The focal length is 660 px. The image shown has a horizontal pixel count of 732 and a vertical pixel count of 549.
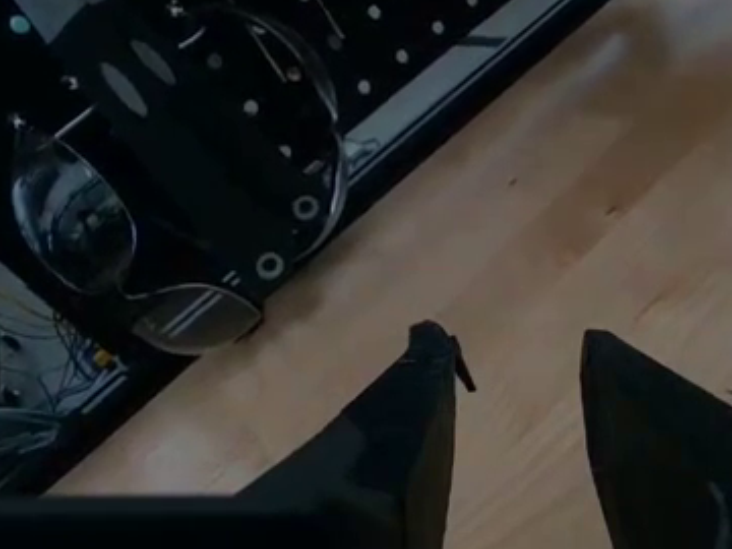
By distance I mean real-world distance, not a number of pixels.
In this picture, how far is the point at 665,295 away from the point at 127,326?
0.266m

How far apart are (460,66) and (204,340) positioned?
238mm

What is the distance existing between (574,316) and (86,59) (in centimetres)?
22.1

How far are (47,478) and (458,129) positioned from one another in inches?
12.36

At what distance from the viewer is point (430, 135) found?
422 mm

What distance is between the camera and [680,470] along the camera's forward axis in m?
0.066

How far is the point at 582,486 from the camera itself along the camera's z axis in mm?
200

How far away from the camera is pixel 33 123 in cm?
35.0

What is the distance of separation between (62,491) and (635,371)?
1.210ft

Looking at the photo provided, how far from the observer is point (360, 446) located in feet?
0.225

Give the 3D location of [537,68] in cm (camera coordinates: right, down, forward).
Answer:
(11.6, -13.9, 42.8)

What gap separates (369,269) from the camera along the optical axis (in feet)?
1.200

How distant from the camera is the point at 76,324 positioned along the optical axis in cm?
38.3

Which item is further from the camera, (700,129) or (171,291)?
(171,291)

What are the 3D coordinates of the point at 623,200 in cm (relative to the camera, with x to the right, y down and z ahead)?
(11.6, -3.3, 28.3)

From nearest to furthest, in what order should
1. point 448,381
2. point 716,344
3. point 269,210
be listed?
point 448,381, point 716,344, point 269,210

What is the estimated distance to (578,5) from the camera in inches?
17.32

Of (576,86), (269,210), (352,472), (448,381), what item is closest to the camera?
(352,472)

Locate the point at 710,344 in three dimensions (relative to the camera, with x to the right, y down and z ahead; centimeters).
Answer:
(11.5, 2.4, 20.6)

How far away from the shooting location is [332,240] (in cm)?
41.5

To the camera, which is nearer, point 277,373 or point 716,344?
point 716,344

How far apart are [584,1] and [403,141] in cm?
17.0

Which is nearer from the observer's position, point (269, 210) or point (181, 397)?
point (269, 210)
